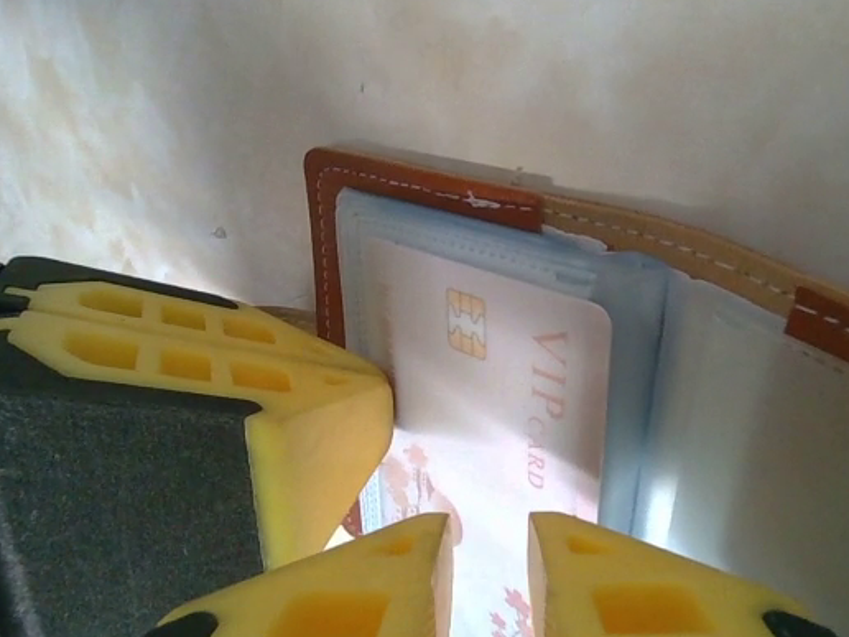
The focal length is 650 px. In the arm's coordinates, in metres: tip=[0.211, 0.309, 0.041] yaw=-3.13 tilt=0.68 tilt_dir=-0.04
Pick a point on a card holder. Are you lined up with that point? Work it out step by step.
Card holder: pixel (825, 460)
Going straight down, the gripper lands at: (558, 480)
Error right in the picture ≈ 0.035 m
Error up in the picture ≈ 0.016 m
Picture right, in the arm's axes = (cos(yaw), sin(yaw)) = (cos(-3.13), sin(-3.13)) = (-1.000, -0.012)
Picture up, in the arm's axes = (-sin(yaw), cos(yaw)) = (0.012, -1.000)
Move = error right × picture right + error up × picture up = 0.035 × (-1.000, -0.012) + 0.016 × (0.012, -1.000) = (-0.035, -0.016) m
New position = tip + move = (0.211, 0.309) + (-0.035, -0.016) = (0.176, 0.293) m
Length of the move = √((-0.035)² + (-0.016)²) = 0.038 m
Lined up (within 0.02 m)? 0.038 ≥ 0.02, so no
